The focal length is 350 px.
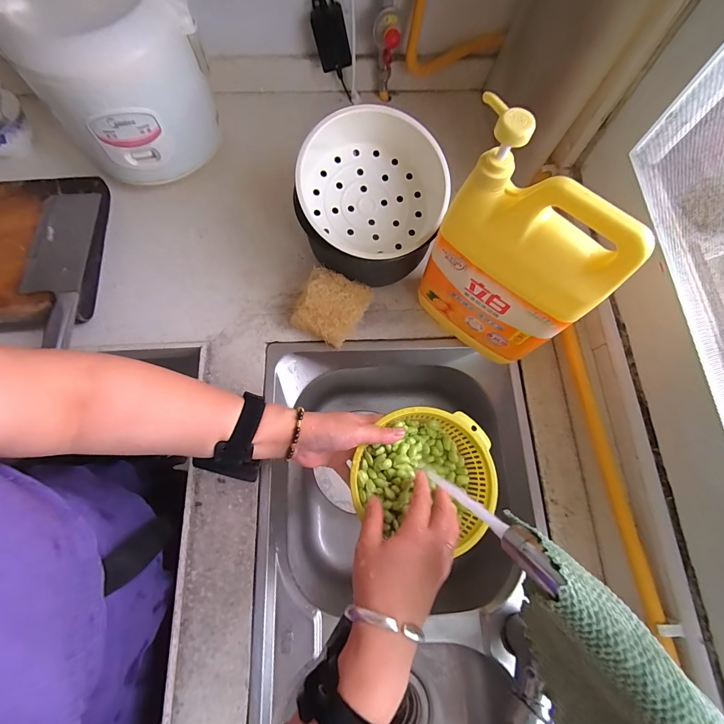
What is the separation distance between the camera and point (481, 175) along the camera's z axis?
32.3 cm

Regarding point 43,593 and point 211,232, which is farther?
point 211,232

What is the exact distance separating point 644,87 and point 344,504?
2.318ft

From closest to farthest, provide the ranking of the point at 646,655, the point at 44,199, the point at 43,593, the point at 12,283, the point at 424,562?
the point at 646,655, the point at 43,593, the point at 424,562, the point at 12,283, the point at 44,199

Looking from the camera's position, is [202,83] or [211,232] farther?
[211,232]

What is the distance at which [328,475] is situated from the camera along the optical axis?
0.638 m

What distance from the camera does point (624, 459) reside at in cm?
42.2

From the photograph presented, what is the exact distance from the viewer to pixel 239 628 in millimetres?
420

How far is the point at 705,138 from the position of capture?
0.343m

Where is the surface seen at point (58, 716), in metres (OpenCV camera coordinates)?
(-0.158, 0.184, 0.183)

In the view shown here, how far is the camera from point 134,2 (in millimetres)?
433

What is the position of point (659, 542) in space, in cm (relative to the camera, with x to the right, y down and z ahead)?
(32.8, 19.9, 38.8)

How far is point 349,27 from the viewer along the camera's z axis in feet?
1.907

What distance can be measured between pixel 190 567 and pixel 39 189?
2.029 ft

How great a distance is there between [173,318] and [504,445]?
21.10 inches

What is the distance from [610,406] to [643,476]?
8.8 cm

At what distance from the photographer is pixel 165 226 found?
604mm

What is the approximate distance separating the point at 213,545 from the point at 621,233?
21.60 inches

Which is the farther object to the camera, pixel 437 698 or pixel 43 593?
pixel 437 698

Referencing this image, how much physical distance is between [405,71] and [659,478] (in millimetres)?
752

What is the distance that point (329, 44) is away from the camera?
60.0 centimetres

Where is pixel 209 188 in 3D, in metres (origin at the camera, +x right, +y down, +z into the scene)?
(-0.280, -0.319, 0.646)

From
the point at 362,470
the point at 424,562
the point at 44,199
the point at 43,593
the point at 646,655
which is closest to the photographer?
the point at 646,655
